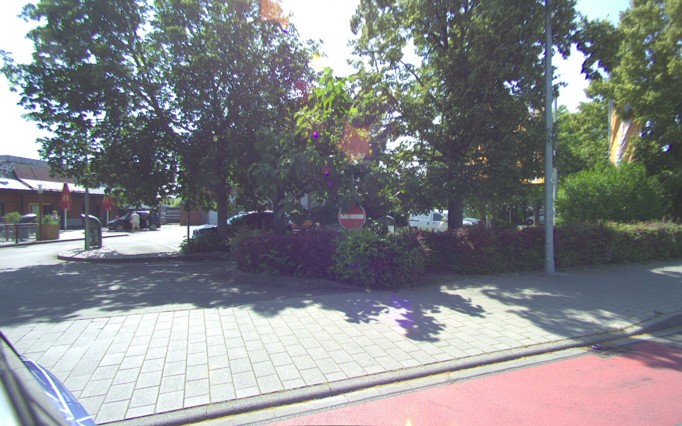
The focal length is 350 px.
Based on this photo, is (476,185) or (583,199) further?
(583,199)

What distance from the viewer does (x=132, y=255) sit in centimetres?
1325

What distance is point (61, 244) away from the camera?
18.7 meters

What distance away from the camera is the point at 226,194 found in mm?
14523

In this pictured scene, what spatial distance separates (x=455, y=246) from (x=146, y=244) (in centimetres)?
1647

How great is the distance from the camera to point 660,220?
12068 mm

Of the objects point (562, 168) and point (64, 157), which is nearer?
point (562, 168)

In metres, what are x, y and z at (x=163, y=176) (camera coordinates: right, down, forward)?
(-6.10, -1.20, 12.55)

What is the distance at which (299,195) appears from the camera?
42.8 feet

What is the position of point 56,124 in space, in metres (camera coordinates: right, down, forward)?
(-9.77, -2.98, 12.38)

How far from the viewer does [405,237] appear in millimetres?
6810

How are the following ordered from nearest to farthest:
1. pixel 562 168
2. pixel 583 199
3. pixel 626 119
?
pixel 562 168 → pixel 583 199 → pixel 626 119

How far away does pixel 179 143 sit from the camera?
13.7 meters

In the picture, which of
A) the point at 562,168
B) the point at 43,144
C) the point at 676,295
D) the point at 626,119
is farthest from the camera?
the point at 626,119

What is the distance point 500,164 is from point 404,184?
95.0 inches

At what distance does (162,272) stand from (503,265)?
8.35 metres

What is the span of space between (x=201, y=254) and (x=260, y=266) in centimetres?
664

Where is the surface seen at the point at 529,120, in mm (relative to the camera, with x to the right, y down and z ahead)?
(5121, -2339, 9377)

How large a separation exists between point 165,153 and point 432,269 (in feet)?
38.6

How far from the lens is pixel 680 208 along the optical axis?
14.4 m

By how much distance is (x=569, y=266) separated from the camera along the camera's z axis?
27.4ft

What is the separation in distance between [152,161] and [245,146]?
14.1ft
